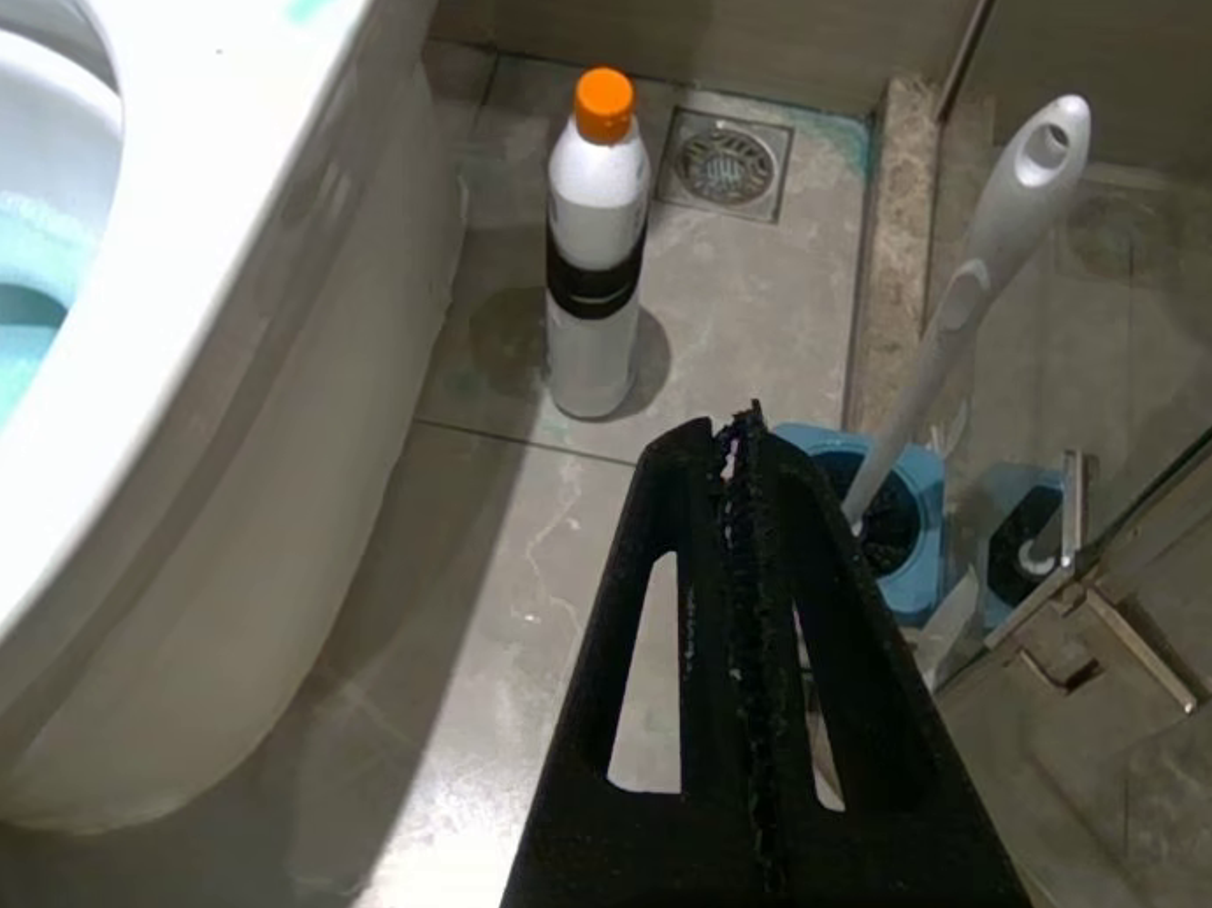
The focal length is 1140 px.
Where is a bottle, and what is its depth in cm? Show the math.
Position in the image: (596, 243)
Opposite edges: (547, 241), (644, 245)
Span in the image = √((644 - 547)² + (245 - 241)²) = 97 px
Physical span ≈ 5.5 cm
Distance from the camera = focal length × physical span / span in the image = 1140 × 5.5 / 97 = 64.6 cm
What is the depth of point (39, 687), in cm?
35.9
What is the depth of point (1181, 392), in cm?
35.8
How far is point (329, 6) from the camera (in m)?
0.419
